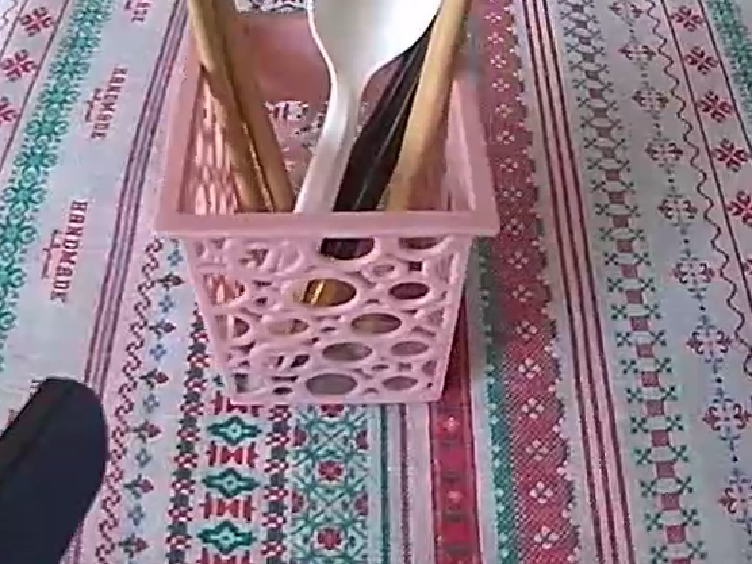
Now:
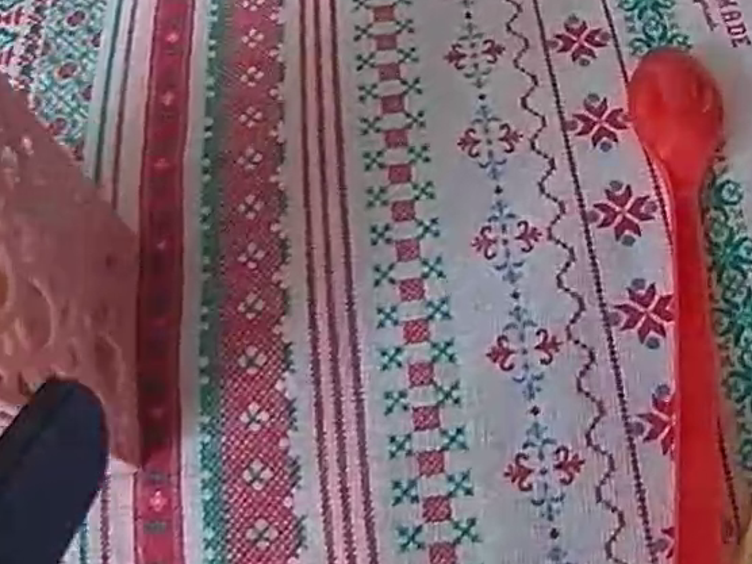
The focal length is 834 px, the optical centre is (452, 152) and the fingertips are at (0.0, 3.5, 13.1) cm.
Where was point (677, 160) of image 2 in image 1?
out of view
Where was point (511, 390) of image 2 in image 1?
[703, 366]
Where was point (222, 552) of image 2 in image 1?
[506, 462]
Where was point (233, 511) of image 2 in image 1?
[515, 433]
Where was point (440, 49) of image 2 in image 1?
[640, 144]
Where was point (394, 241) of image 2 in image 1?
[620, 264]
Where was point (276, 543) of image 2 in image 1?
[548, 456]
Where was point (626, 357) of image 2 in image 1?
out of view
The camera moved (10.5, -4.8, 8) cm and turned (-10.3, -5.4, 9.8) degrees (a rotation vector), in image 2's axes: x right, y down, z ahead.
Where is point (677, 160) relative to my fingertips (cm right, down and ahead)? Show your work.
Match in image 1: out of view, so can't triangulate
Depth by eye ≈ 21.3 cm
Right of the camera ≈ 5.9 cm
Down from the camera ≈ 0.2 cm
Offset = (right, down, depth) - fingertips = (5.9, 0.2, 21.3) - (0.0, 3.5, 13.1) = (5.9, -3.3, 8.2) cm
Would closing now pinch that exact spot? no
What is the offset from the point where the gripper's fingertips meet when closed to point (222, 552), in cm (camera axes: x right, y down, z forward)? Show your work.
Match in image 1: (506, 462)
Lens distortion: too large to triangulate
Depth by eye ≈ 17.2 cm
Right of the camera ≈ -5.3 cm
Down from the camera ≈ 9.3 cm
Offset = (right, down, depth) - fingertips = (-5.3, 9.3, 17.2) - (0.0, 3.5, 13.1) = (-5.3, 5.8, 4.1) cm
Would closing now pinch that exact spot? no
